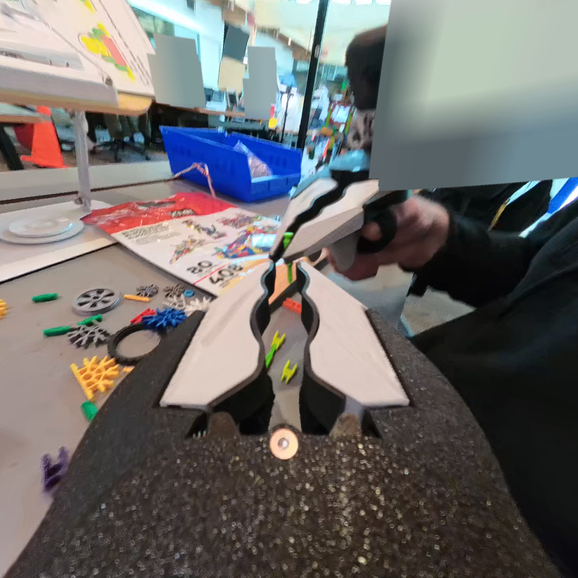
**Report the depth value at point [242, 193]. In mm, please. Reply in plain English.**
536 mm from the camera.

**Report the depth value at point [63, 46]. In mm, please. Reply in plain English.**
251 mm from the camera.

**Report the depth value at point [455, 306]. In mm, please. Reply in plain English.**
1672 mm from the camera.

**Report the depth value at point [421, 262]. In mm, please. Reply in plain English.**
267 mm from the camera.

**Report the depth value at point [43, 536]. In mm, please. Reply in plain English.**
43 mm from the camera.

**Report the depth value at point [491, 362]. In mm, please. Reply in plain English.**
188 mm from the camera.

**what depth is point [311, 1] at
In mm, please. Reply in plain English.**
Its depth is about 4275 mm.

